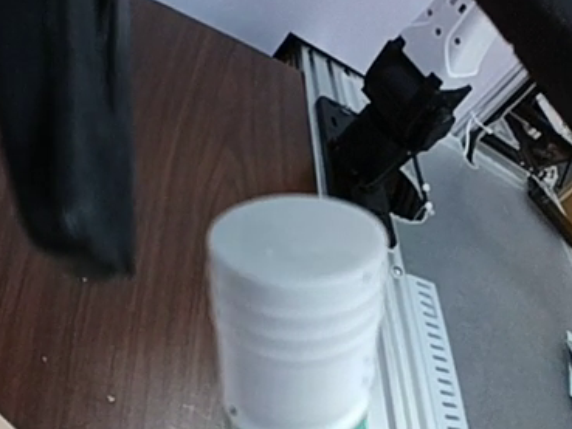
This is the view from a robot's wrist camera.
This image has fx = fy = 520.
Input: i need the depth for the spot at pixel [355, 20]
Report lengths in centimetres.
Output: 65.5 centimetres
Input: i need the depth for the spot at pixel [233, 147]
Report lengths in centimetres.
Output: 45.1 centimetres
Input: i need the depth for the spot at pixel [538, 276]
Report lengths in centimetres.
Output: 63.8 centimetres
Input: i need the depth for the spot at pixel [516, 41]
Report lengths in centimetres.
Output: 7.2 centimetres
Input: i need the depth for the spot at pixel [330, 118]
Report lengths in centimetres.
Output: 56.5 centimetres
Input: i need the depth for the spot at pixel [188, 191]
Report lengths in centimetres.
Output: 38.9 centimetres
